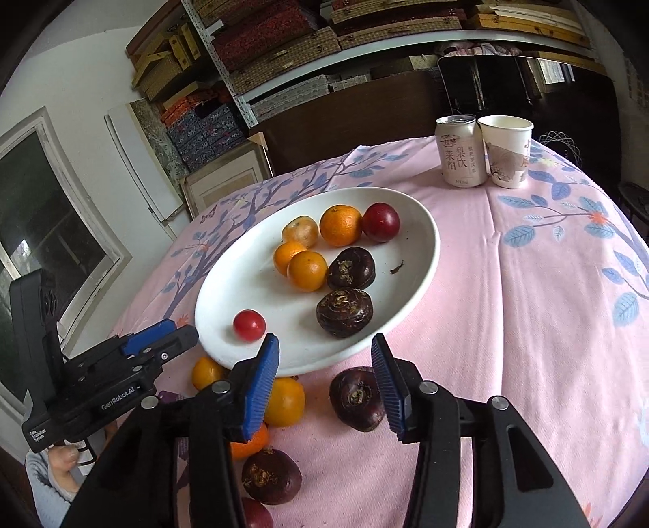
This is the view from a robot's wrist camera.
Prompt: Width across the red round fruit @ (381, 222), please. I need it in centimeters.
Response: Looks like 3.7 cm.

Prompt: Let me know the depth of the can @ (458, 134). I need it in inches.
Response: It's roughly 9.1 in from the lens.

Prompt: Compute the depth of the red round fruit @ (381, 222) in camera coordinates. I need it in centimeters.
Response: It's roughly 22.9 cm from the lens.

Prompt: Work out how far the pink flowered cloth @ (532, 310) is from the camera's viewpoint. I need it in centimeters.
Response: It's roughly 13.6 cm from the lens.

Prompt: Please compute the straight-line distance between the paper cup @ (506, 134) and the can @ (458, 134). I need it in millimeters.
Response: I get 60 mm.

